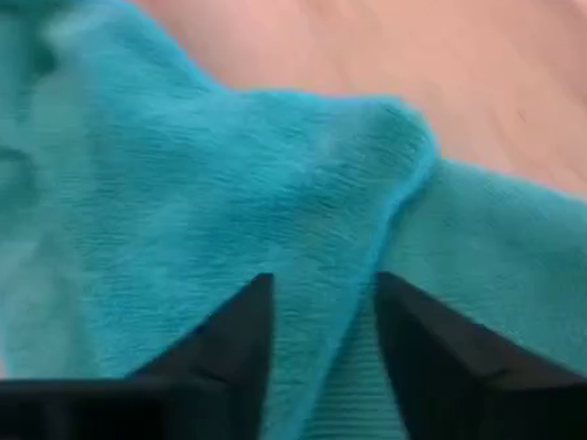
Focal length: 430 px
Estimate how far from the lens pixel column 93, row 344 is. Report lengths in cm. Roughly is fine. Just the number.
14
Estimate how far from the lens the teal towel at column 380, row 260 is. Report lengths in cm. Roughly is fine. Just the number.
12
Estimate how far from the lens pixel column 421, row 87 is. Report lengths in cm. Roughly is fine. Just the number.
14
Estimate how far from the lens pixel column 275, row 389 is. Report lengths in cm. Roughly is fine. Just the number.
12
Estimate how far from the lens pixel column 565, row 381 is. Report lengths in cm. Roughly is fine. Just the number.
6
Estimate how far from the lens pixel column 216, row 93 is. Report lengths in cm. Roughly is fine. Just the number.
16
